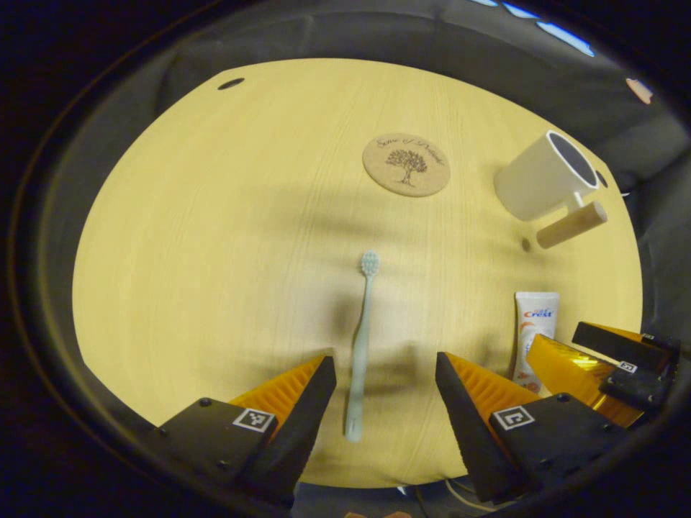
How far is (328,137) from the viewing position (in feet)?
0.781

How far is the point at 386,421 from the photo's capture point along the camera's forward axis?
0.162 m

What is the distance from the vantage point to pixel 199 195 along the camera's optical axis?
21.3 cm

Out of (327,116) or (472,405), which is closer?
(472,405)

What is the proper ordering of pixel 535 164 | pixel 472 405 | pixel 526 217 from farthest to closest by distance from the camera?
pixel 526 217 → pixel 535 164 → pixel 472 405

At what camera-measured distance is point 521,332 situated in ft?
0.584

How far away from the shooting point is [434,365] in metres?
0.177

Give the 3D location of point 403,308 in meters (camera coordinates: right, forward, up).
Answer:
(0.049, 0.189, -0.048)

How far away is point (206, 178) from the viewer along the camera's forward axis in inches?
8.65

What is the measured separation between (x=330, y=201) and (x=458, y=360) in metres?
0.187

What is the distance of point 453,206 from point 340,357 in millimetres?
203

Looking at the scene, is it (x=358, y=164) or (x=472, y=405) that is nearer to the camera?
(x=472, y=405)

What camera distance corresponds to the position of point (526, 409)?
0.171 ft

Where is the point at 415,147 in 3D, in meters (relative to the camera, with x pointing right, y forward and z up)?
(0.078, 0.238, 0.154)

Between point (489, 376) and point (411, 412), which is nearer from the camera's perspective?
point (489, 376)

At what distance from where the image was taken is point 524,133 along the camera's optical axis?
278mm

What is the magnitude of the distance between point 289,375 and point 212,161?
0.898 ft

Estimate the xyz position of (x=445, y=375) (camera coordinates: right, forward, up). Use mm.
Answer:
(57, 113, -80)

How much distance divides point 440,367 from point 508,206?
22.2cm

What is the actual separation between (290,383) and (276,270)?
0.364 ft

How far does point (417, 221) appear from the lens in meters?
0.212

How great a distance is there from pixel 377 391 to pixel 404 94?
45.3cm

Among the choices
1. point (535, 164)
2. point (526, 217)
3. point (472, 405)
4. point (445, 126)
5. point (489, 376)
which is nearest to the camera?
point (472, 405)
